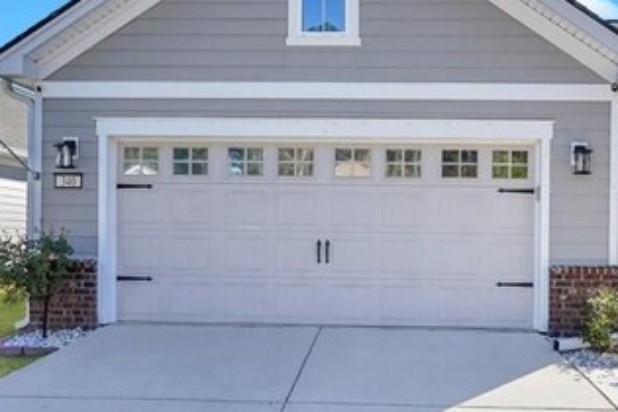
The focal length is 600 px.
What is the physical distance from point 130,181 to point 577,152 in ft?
18.9

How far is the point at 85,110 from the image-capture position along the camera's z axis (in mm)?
8170

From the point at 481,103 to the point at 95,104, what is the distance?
16.3ft

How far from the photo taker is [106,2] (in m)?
7.94

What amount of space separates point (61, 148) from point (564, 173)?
21.0ft

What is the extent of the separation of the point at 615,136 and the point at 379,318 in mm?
3789

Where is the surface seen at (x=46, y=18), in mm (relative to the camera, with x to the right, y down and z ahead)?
(-3147, -2265, 7891)

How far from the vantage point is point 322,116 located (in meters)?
7.70

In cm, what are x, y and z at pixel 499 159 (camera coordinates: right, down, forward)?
(250, -60, 756)

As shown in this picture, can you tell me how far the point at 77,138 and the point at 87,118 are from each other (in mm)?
282

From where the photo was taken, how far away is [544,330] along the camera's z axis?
7.19 meters

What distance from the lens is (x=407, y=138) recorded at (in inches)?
297

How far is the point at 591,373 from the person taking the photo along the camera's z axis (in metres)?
5.64

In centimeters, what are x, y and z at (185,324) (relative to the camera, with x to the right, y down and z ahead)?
(-157, 157, 798)

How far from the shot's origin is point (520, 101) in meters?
7.37

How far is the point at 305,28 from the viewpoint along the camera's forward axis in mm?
7868

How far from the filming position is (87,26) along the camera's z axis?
8.05m
